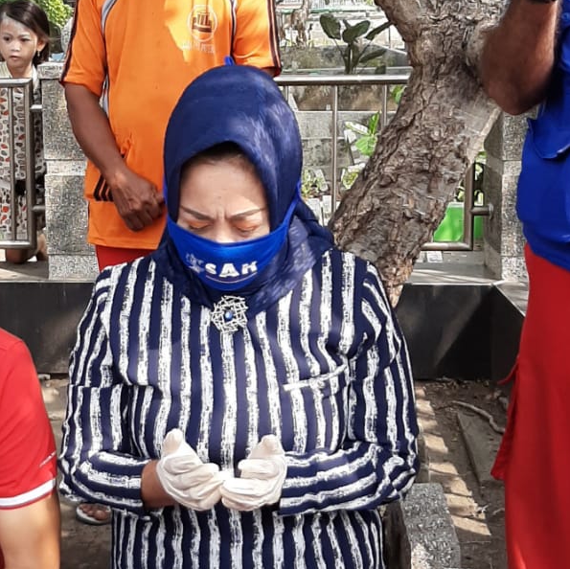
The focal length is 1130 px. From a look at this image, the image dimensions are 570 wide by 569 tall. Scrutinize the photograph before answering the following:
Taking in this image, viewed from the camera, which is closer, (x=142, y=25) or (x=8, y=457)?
(x=8, y=457)

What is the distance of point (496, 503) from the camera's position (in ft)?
15.0

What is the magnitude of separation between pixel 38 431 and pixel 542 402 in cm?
104

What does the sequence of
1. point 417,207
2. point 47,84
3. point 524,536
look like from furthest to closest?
1. point 47,84
2. point 417,207
3. point 524,536

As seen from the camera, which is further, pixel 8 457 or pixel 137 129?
pixel 137 129

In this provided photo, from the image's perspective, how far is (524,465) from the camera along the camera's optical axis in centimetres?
250

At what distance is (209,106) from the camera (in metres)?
2.09

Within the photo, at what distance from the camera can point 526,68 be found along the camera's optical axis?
2.17 meters

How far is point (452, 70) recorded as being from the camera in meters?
3.14

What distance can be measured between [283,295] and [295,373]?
0.15 meters

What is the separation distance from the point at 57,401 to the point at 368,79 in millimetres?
2209

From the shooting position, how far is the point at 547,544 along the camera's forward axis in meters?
2.49

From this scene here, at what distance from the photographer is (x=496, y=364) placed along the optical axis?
5.71 m

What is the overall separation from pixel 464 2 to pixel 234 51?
0.72 meters

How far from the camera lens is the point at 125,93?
336 cm

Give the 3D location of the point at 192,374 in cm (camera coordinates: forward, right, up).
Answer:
(216, -18, -17)

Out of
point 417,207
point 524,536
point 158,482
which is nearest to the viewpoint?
point 158,482

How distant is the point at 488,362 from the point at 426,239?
2589 mm

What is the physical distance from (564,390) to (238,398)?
0.68m

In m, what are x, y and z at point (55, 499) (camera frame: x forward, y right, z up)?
(2.23, -0.45, -0.42)

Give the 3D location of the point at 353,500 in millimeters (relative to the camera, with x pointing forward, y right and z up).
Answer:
(2134, 121, -392)

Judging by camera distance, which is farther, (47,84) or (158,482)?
(47,84)

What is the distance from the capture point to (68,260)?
5.69 metres
